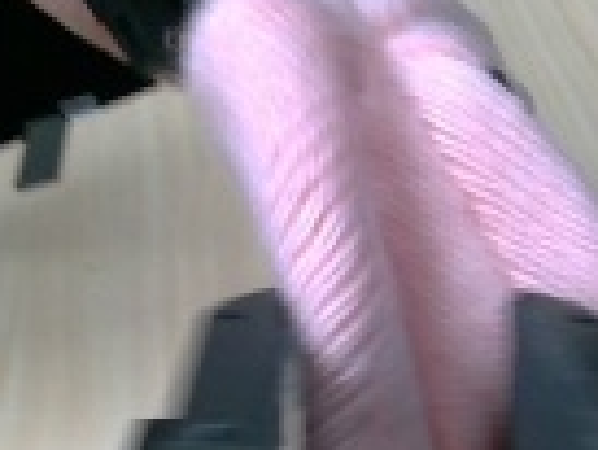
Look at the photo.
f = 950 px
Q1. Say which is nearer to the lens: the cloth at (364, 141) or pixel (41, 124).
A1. the cloth at (364, 141)

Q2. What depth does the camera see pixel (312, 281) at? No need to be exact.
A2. 10 cm

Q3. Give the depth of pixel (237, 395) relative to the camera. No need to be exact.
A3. 8 cm

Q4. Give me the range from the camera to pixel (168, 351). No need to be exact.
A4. 35 cm

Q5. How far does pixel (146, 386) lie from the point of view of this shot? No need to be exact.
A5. 34 cm

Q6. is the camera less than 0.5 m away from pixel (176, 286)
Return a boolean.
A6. true

